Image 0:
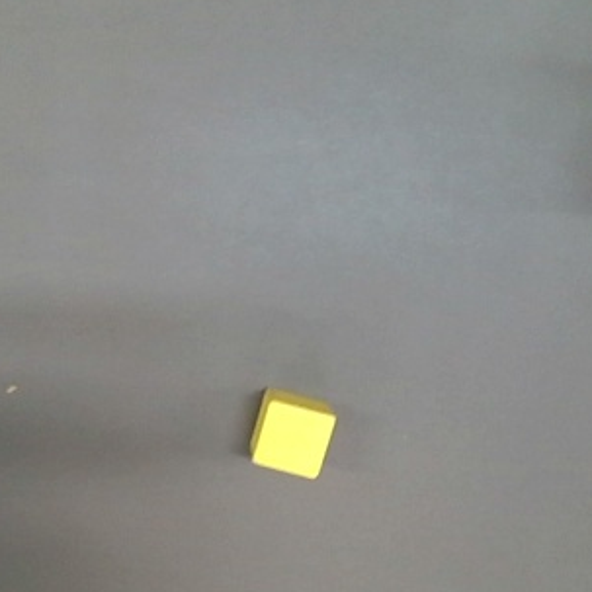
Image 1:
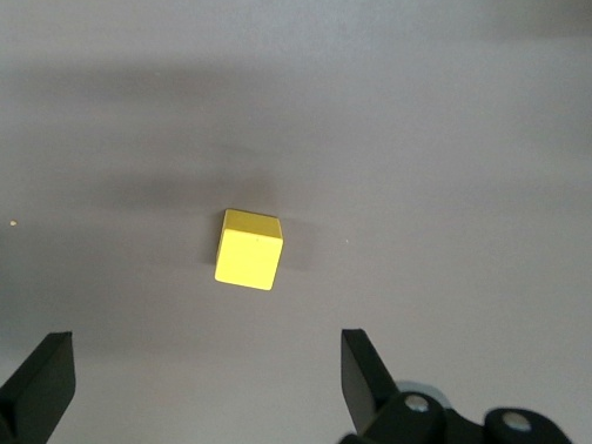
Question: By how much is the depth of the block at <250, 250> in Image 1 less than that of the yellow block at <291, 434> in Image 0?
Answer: 0.171 meters

